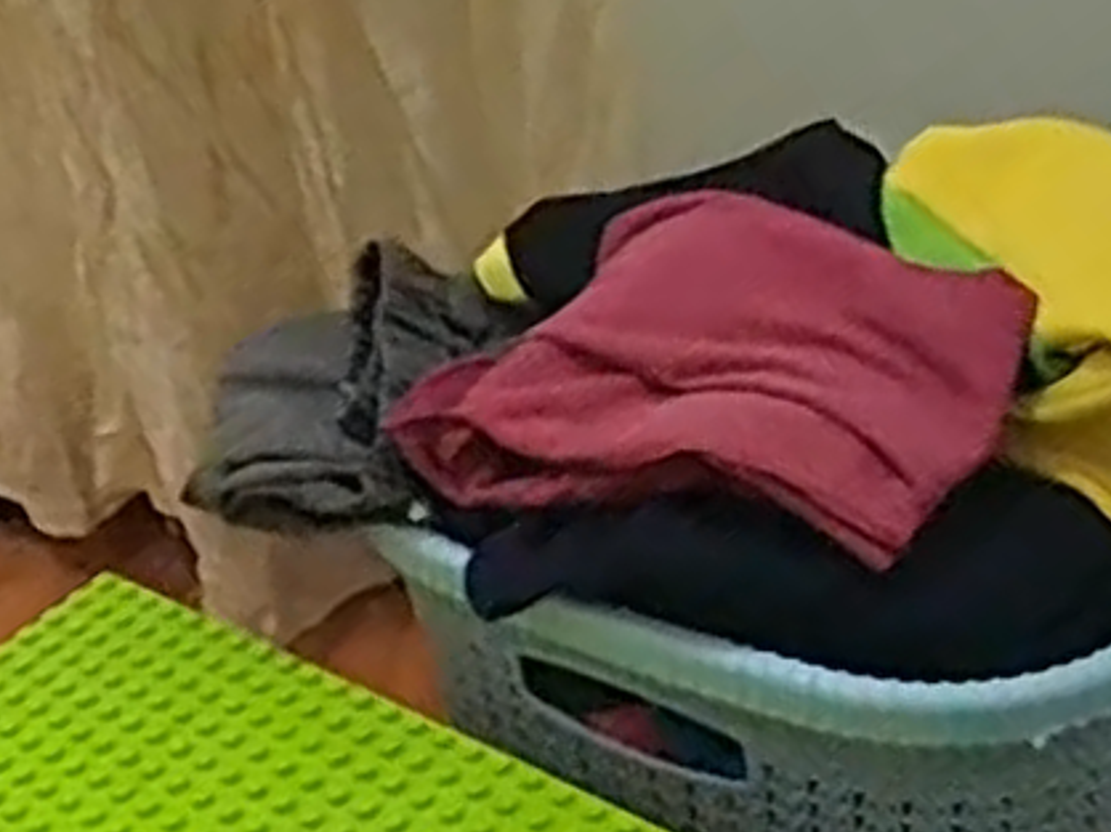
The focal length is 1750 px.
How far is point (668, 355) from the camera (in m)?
0.715
